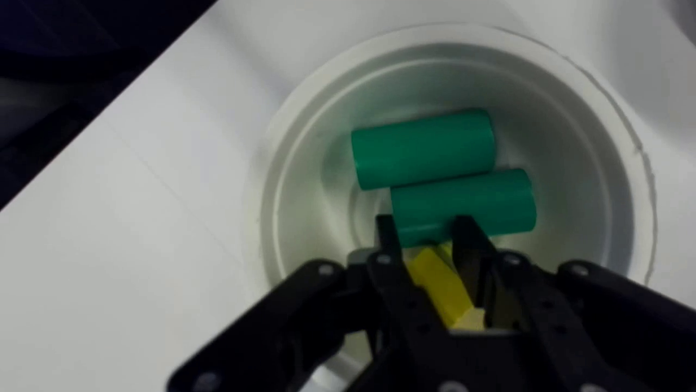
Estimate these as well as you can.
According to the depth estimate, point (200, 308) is 8.8 in from the camera.
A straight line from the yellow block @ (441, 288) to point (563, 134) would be 3.5 in long.
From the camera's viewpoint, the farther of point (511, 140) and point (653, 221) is point (511, 140).
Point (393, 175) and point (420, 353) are 4.5 in apart.
